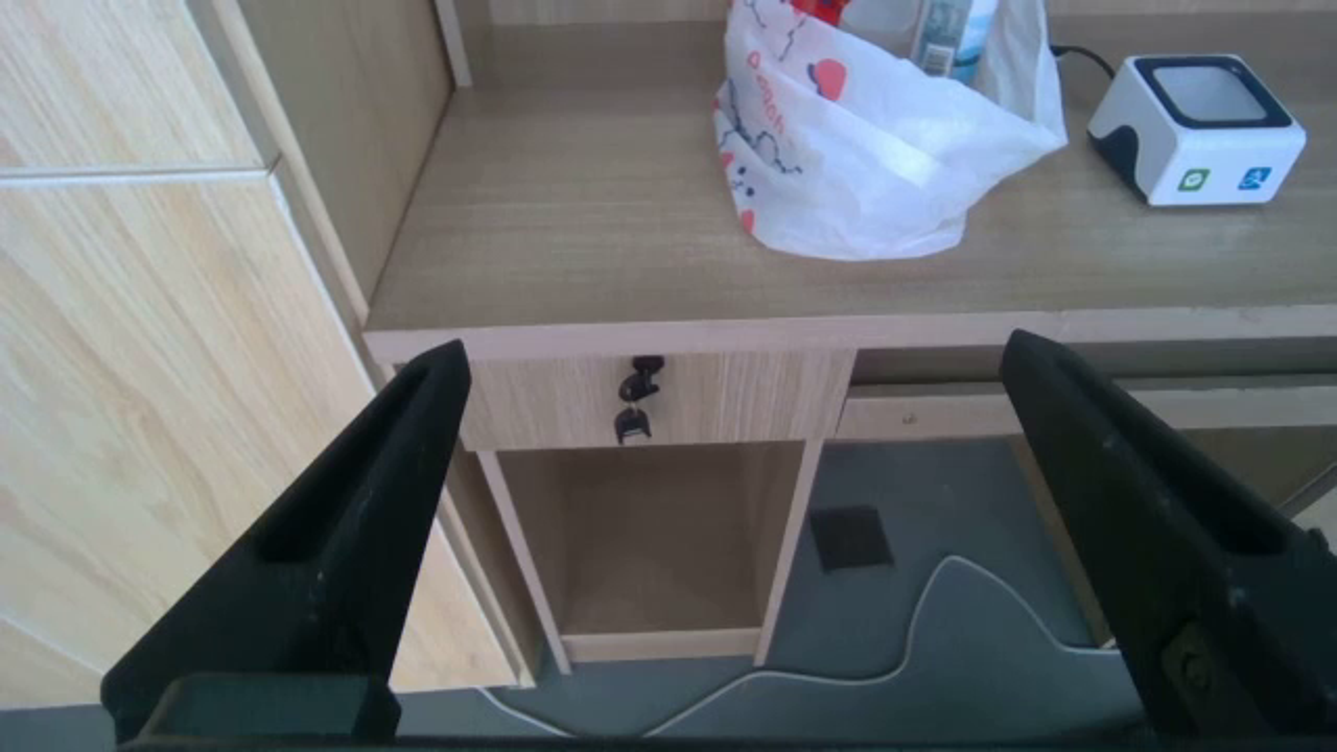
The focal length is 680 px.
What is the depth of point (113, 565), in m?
0.600
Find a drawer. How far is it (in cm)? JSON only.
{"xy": [652, 406], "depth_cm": 49.1}
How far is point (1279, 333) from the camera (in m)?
0.450
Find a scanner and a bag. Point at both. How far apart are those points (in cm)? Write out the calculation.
Scanner: pixel (1195, 130), depth ≈ 46.3 cm
Bag: pixel (868, 147), depth ≈ 39.9 cm
Gap in the image plane ≈ 24.8 cm
Depth gap = 46.3 − 39.9 = 6.4 cm
Distance = √(gap in the image plane² + depth gap²) = √(24.8² + 6.4²) = 25.6 cm
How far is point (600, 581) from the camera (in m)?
0.913
